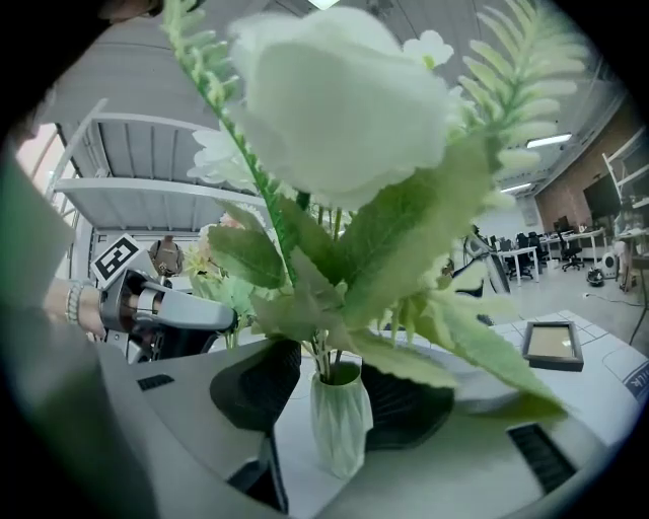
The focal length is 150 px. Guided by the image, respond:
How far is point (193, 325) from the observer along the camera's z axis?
0.10m

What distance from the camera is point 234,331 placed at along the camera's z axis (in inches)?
5.28

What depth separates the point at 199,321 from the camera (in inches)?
4.30

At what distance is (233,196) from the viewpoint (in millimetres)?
709

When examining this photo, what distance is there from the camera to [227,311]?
0.430ft

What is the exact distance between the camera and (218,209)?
32.06 inches

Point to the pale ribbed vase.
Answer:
[338,420]
